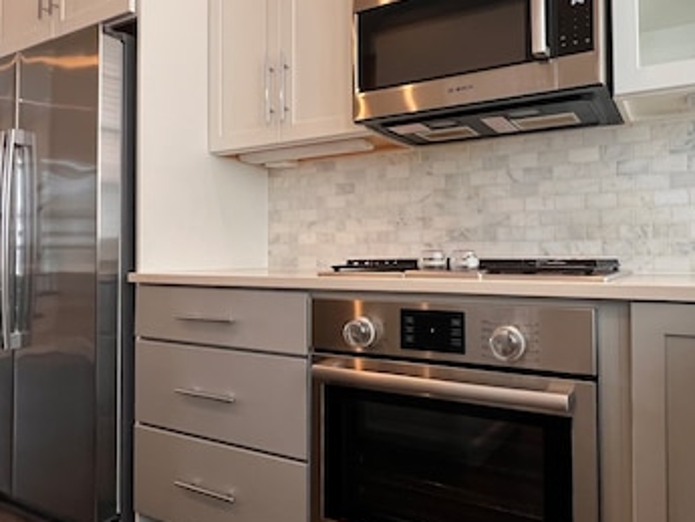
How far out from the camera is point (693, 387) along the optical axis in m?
1.03

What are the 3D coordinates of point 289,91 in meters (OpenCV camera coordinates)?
(-0.19, -0.61, 2.06)

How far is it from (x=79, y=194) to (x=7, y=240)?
1.38 ft

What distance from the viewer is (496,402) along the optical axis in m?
1.26

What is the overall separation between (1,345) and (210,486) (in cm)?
107

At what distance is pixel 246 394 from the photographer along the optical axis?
5.80ft

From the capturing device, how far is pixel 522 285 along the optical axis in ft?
4.02

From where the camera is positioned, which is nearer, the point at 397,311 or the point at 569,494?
the point at 569,494

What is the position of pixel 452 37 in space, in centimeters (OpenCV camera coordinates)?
(30, -64, 156)

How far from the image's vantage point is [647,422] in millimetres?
1084

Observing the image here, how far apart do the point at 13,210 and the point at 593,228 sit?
2091 mm

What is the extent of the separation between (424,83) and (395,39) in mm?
181

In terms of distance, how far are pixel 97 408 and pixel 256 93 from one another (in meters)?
1.23

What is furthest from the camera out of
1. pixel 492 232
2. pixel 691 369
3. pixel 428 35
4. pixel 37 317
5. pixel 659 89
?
pixel 37 317

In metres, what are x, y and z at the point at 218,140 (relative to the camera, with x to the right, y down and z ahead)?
(-0.48, -0.48, 2.29)

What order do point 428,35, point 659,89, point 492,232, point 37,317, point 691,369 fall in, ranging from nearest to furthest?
point 691,369
point 659,89
point 428,35
point 492,232
point 37,317

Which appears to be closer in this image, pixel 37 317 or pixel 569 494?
pixel 569 494

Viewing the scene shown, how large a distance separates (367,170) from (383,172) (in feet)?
0.25

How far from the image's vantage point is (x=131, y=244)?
2.15 m

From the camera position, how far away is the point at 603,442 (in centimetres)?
115

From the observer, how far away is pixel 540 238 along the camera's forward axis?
5.85 ft

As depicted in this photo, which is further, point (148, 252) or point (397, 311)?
point (148, 252)

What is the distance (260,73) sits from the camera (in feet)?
7.02
